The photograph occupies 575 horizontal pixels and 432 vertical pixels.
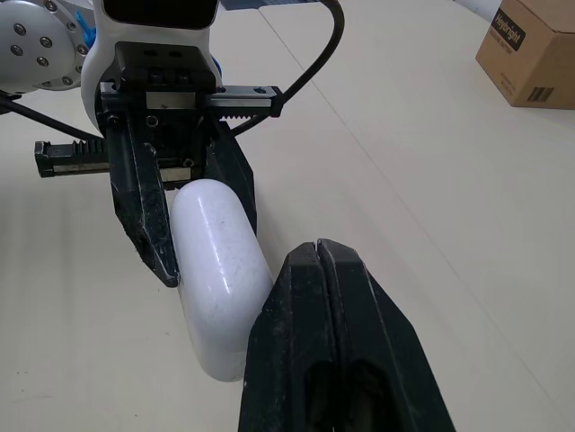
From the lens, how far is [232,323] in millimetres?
74

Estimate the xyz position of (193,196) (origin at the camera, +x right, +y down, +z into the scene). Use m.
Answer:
(-0.027, -0.006, 0.101)

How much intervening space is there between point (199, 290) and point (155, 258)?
28 mm

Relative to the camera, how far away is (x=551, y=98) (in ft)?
1.496

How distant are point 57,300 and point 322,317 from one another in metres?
0.264

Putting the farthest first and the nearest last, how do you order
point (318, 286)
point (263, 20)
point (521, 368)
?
point (263, 20)
point (521, 368)
point (318, 286)

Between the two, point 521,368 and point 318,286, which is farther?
point 521,368

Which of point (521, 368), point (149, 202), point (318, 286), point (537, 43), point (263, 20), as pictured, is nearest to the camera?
point (318, 286)

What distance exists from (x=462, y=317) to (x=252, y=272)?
238 millimetres

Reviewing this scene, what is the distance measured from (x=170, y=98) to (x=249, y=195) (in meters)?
0.054

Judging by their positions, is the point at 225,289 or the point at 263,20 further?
the point at 263,20

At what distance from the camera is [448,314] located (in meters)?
0.263

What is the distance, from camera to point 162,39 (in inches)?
5.70

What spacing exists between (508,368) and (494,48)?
45.6cm

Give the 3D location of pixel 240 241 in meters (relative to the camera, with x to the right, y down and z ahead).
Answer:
(-0.011, 0.006, 0.088)

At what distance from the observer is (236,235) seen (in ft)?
0.292

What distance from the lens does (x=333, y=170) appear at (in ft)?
1.174

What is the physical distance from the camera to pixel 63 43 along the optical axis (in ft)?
0.624

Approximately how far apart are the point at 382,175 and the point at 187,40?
256mm

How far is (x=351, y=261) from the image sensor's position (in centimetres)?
7.5

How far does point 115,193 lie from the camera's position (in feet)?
0.376

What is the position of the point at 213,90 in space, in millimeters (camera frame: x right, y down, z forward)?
(-32, -56, 155)

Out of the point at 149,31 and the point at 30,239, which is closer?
the point at 149,31
